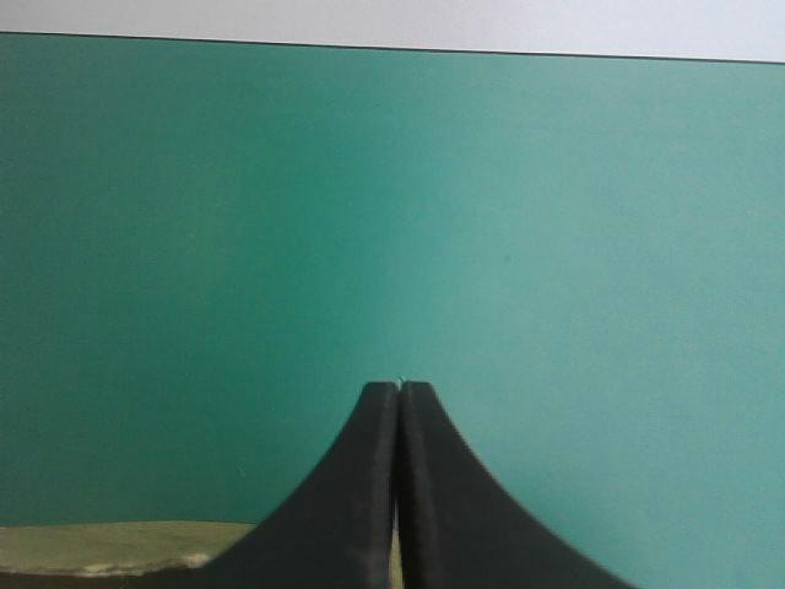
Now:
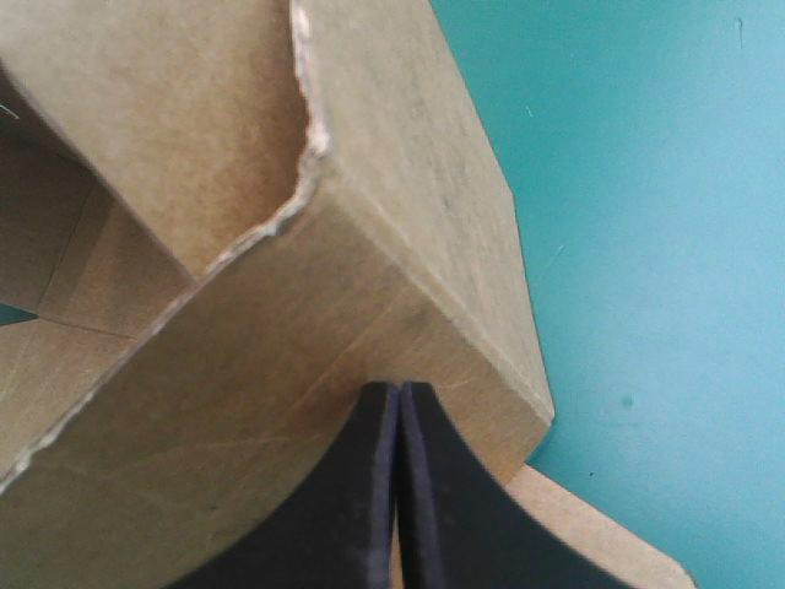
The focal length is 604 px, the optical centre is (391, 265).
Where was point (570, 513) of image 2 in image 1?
out of view
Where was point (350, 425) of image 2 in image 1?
on the gripper
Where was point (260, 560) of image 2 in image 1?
on the gripper
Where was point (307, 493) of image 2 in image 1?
on the gripper
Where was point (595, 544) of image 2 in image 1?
out of view
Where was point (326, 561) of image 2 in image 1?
on the gripper
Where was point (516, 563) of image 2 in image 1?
on the gripper
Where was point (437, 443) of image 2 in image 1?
on the gripper
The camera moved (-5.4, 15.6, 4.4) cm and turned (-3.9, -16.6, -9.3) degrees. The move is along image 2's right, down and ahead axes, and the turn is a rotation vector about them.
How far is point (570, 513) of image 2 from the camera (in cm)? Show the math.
Match in image 1: out of view, so can't triangulate
Depth by eye ≈ 22.1 cm
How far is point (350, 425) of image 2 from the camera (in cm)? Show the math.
Match in image 1: it moves with the camera, so can't triangulate
Depth by eye ≈ 9.9 cm
